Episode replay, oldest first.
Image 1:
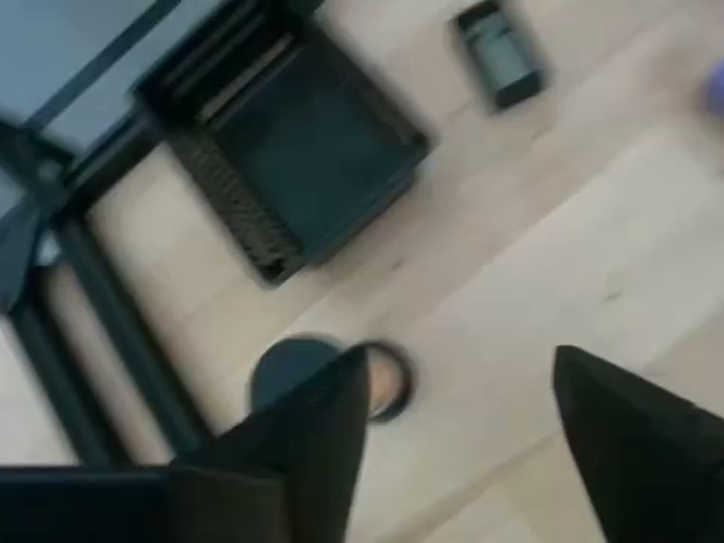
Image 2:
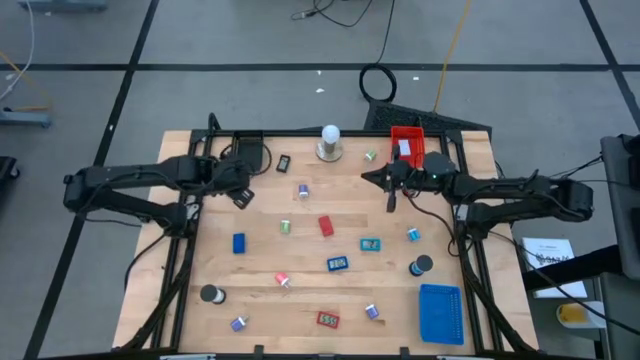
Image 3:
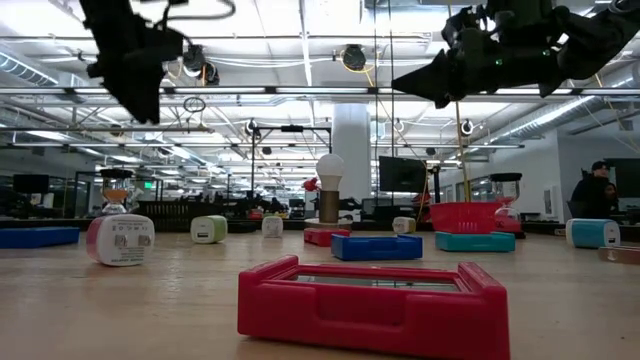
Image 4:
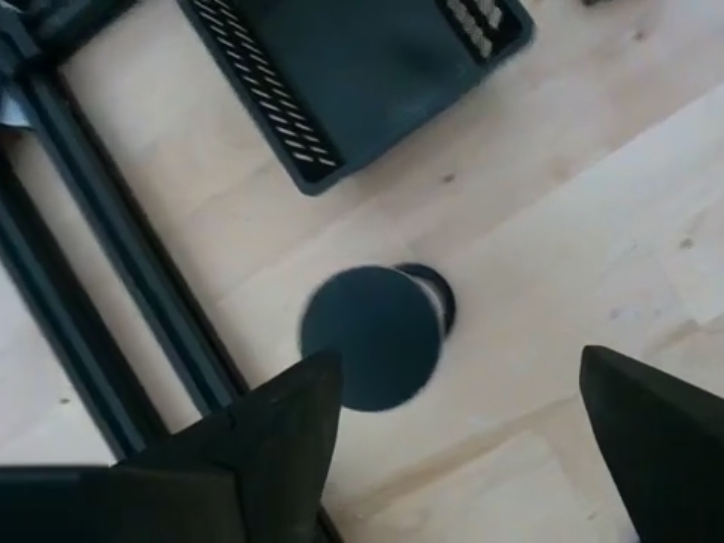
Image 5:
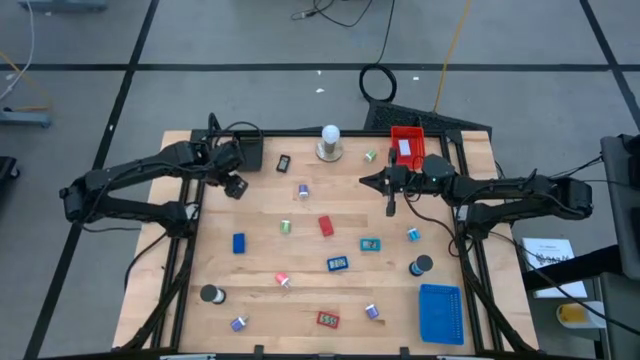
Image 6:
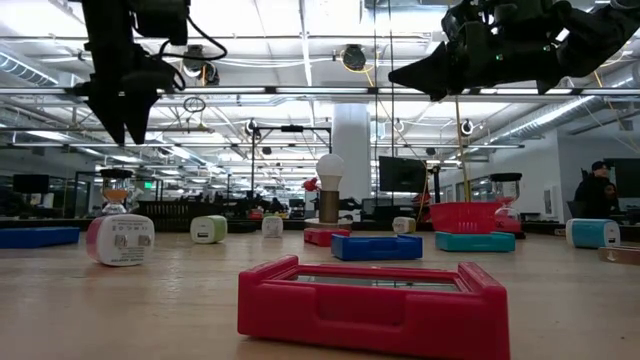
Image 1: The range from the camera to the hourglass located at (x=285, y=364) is 19 cm.
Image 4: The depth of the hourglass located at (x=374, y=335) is 15 cm.
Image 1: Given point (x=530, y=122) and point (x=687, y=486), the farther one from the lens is point (x=530, y=122).
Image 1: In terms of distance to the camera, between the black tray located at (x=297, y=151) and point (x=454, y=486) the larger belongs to the black tray located at (x=297, y=151).
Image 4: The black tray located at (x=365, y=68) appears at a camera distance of 25 cm.
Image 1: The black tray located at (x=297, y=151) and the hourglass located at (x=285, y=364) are 17 cm apart.
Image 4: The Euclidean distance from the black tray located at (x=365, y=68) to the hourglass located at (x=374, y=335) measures 16 cm.
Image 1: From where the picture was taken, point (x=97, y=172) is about 35 cm away.
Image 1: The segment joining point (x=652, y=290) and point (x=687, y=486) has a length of 21 cm.
